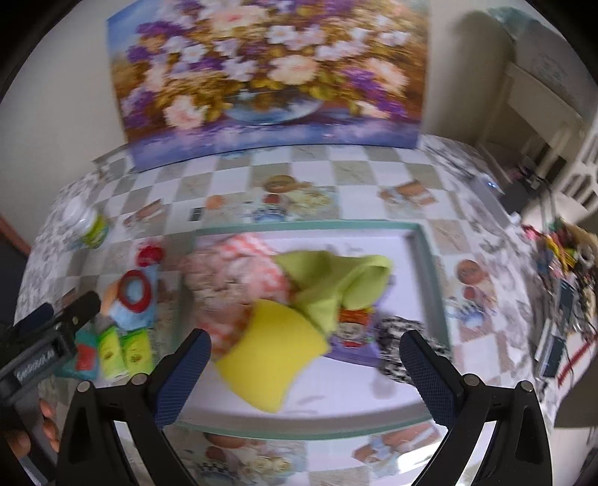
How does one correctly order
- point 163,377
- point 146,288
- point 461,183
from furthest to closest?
point 461,183 → point 146,288 → point 163,377

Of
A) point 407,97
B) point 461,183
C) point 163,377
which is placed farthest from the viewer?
point 461,183

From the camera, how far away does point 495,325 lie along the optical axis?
22.8cm

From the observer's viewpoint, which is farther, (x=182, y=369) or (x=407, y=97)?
(x=407, y=97)

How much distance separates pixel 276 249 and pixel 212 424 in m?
0.22

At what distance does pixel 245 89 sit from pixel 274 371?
405 mm

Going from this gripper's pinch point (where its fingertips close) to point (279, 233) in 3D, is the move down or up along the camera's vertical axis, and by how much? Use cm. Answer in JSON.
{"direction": "up", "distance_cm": 7.3}

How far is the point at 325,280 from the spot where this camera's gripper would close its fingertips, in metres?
0.08

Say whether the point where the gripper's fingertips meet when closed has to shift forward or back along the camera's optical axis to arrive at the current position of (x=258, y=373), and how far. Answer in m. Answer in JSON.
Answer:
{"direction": "forward", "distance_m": 0.055}

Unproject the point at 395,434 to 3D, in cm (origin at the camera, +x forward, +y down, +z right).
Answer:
(18.3, 18.6, 10.1)

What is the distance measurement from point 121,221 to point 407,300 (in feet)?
1.57

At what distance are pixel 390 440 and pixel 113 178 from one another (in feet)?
2.33

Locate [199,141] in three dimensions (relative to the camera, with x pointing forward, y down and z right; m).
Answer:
(0.353, -0.228, -0.192)

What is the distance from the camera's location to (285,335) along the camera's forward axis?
0.626 ft

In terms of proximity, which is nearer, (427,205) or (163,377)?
(163,377)

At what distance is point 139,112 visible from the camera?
0.924ft

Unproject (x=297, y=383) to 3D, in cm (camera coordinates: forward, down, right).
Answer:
(21.3, 12.3, -0.5)

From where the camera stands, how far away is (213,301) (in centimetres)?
19.9

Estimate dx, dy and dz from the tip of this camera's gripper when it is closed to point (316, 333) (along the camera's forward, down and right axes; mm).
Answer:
(61, 23, 11)

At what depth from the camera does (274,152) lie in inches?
14.58

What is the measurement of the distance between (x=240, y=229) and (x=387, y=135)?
321mm

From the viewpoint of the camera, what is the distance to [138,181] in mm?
366

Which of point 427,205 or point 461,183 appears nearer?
point 427,205

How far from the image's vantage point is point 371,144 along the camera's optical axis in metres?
0.38

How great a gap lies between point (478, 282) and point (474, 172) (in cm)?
27.0

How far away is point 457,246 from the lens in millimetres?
283

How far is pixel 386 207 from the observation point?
311 millimetres
